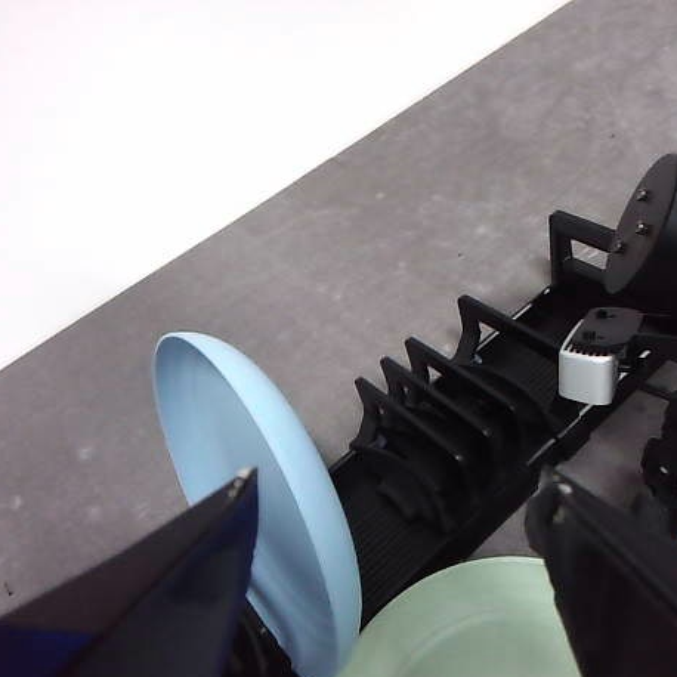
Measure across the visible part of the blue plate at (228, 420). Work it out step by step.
Real span ≈ 18.7 cm
Edge pixels: (166, 335), (354, 640)
Span in the image = √((354 - 166)² + (640 - 335)²) = 358 px
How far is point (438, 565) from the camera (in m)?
0.418
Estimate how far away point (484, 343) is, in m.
0.506
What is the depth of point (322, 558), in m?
0.293
